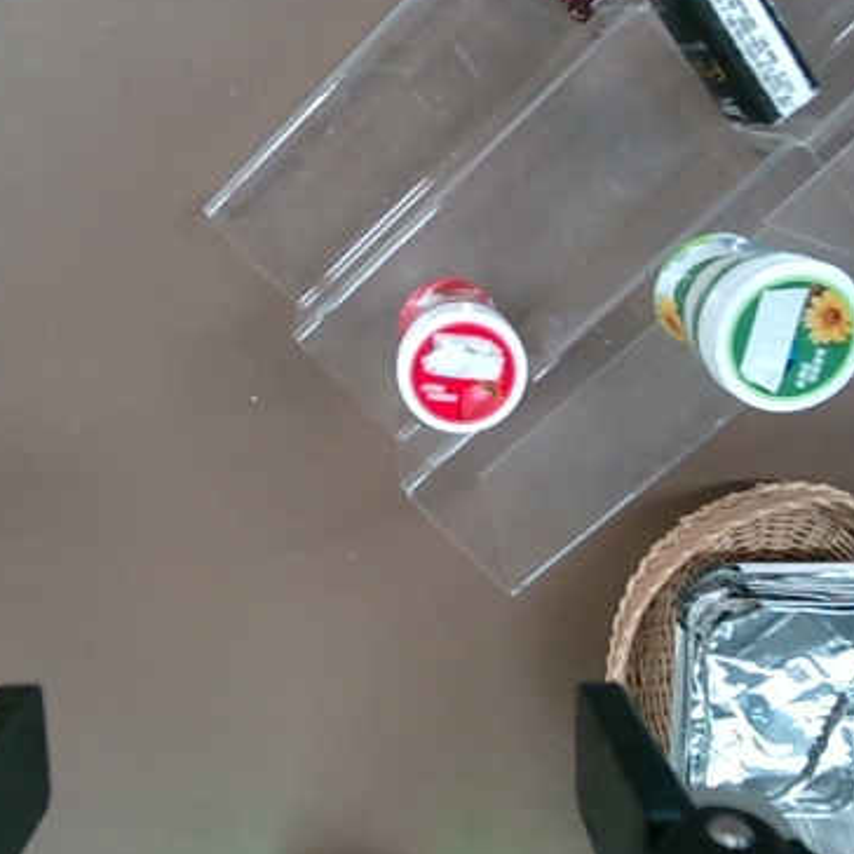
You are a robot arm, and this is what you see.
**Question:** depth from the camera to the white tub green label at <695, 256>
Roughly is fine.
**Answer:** ~37cm.

